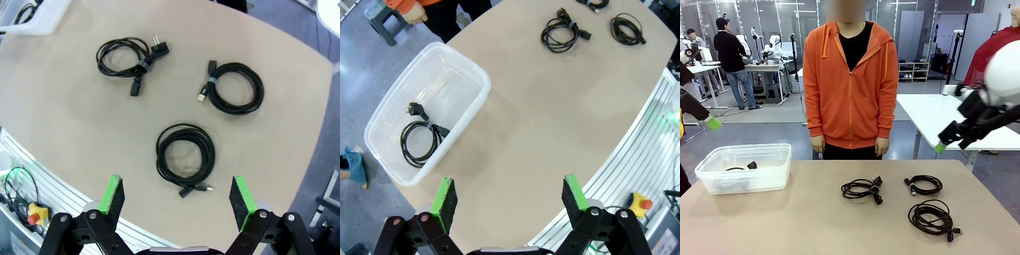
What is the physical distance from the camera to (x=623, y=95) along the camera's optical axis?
523 millimetres

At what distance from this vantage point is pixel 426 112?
1.702 ft

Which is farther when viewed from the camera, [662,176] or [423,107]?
[662,176]

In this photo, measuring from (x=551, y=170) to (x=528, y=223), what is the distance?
0.516ft

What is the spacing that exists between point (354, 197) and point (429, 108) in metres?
1.726

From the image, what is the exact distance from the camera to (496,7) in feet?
1.883

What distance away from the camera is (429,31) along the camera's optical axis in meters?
1.585

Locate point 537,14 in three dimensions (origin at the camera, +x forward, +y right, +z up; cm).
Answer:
(56.6, 9.7, 39.5)

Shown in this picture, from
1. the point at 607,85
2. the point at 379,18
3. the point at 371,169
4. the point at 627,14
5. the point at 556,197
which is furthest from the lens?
the point at 371,169

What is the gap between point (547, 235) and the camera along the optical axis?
61.8cm

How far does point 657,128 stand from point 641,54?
326 mm

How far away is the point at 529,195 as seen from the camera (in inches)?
19.42

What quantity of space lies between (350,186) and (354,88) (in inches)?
40.45

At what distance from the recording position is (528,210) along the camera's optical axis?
48.8 centimetres

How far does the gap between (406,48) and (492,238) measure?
5.993 feet

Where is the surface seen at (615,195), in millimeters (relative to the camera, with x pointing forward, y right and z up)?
(628, 404, -244)

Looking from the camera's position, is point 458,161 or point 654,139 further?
point 654,139

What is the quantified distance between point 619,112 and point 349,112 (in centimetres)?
225.4

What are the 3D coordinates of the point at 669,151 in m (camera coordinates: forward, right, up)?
(0.639, 0.708, -0.091)

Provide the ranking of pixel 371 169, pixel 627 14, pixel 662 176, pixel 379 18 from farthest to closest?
pixel 371 169
pixel 379 18
pixel 662 176
pixel 627 14

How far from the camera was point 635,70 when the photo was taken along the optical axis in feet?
1.752

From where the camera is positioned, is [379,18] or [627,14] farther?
[379,18]

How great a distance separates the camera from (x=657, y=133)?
2.135 feet
